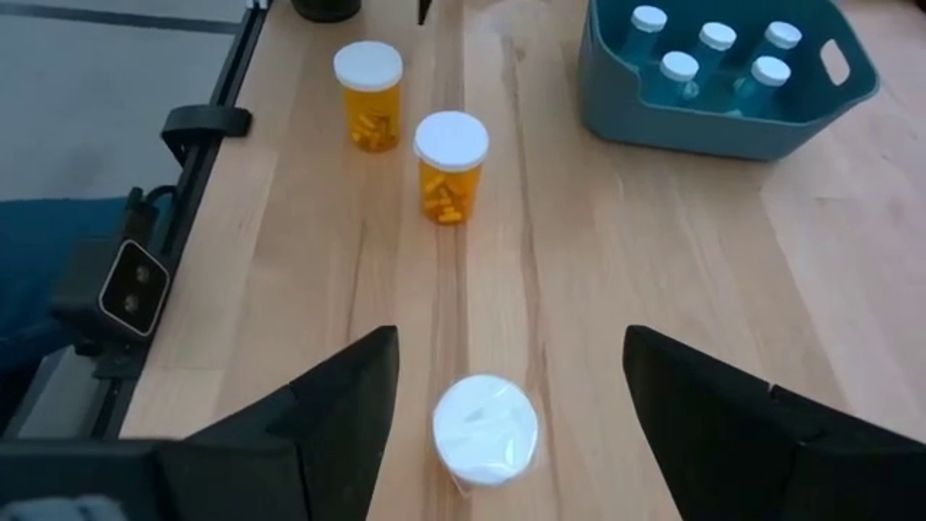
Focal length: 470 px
If the photo is flipped horizontally, on which side of the close white cap at pixel (486, 429) would the bottle at pixel (647, 20) appear: right or left?
=> Left.
To wedge a folded napkin into the gap between the close white cap at pixel (486, 429) and the bottle at pixel (647, 20), which side of the close white cap at pixel (486, 429) should it go against, from the camera's view: right or left?
=> Right.
Under the convention that brightness falls off with distance from the lens in a depth image, which object shows up more dimly, the bottle at pixel (647, 20) or the close white cap at pixel (486, 429)?
=> The bottle.
A list sorted from nearest to farthest from the camera puts the bottle at pixel (647, 20) before the close white cap at pixel (486, 429). Is that order correct or wrong?
=> Wrong.
